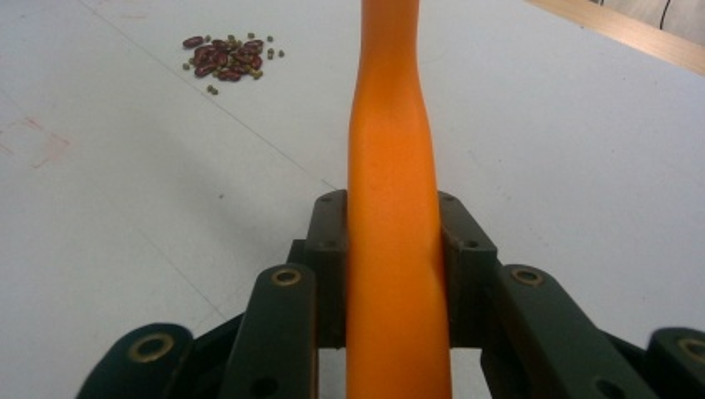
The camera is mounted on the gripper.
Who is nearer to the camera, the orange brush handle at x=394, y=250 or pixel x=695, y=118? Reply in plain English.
Of the orange brush handle at x=394, y=250 and pixel x=695, y=118, the shallower in depth is the orange brush handle at x=394, y=250.
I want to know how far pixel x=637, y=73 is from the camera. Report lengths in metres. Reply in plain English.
From the viewpoint of this photo, pixel x=637, y=73 is 0.303 m away.
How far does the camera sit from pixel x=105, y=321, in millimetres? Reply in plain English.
The range from the camera to pixel x=105, y=321 is 173 mm.
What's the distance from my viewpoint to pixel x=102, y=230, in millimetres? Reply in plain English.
In this image, the depth of pixel x=102, y=230 is roughly 198 mm.
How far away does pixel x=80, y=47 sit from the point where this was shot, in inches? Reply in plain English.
In camera coordinates, pixel x=80, y=47 has a depth of 10.9 in.
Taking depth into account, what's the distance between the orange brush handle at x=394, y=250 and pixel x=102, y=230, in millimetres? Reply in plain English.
Measured in 3D, the distance from the orange brush handle at x=394, y=250 to pixel x=102, y=230 is 187 mm.
